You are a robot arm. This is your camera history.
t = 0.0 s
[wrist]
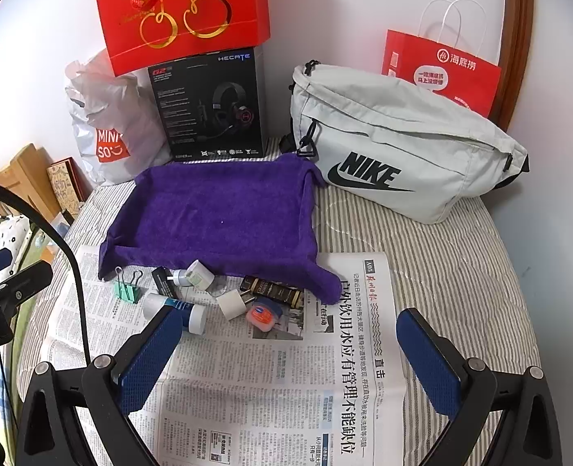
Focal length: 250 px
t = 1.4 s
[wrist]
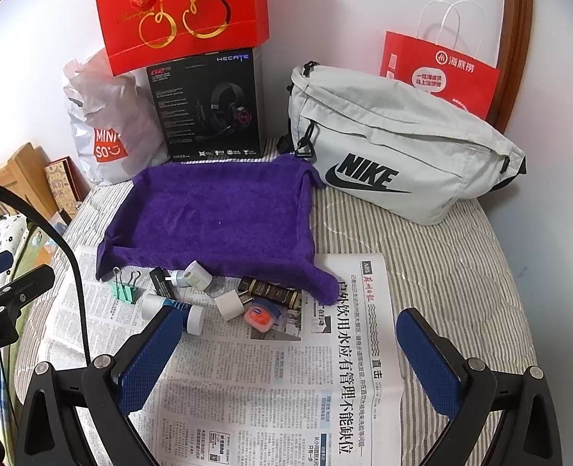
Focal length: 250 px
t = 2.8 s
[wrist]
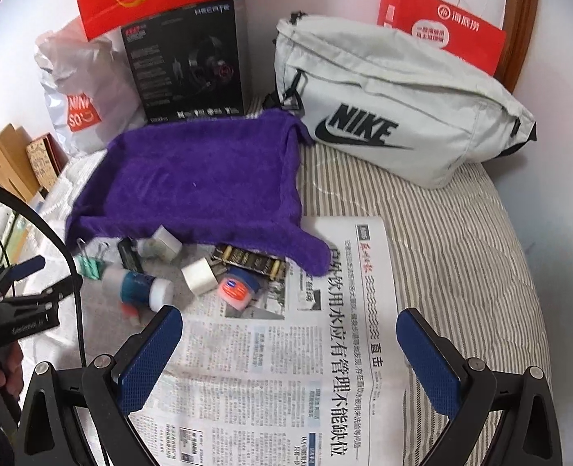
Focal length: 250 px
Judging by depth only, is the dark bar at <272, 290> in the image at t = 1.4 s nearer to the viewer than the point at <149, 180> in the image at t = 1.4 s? yep
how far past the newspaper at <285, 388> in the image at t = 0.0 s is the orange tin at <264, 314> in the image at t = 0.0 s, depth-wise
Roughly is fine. ~4 cm
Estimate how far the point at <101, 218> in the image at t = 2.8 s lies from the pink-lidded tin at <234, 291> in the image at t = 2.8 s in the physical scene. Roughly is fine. ~21 cm
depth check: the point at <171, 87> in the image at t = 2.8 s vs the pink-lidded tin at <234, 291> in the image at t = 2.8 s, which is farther the point at <171, 87> in the image at t = 2.8 s
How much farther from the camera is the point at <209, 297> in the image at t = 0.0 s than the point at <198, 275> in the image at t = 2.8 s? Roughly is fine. 8 cm
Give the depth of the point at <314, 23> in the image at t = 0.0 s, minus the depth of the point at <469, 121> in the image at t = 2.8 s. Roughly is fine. 13 cm
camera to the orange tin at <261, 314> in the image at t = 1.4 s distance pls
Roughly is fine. ~28 cm
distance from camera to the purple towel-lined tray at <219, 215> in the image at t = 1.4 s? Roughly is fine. ~40 cm
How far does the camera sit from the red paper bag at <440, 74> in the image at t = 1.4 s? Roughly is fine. ~32 cm
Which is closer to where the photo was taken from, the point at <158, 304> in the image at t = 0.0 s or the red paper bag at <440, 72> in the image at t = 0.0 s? the point at <158, 304> in the image at t = 0.0 s
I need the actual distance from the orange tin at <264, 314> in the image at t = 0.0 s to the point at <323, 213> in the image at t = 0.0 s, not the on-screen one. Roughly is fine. ~19 cm
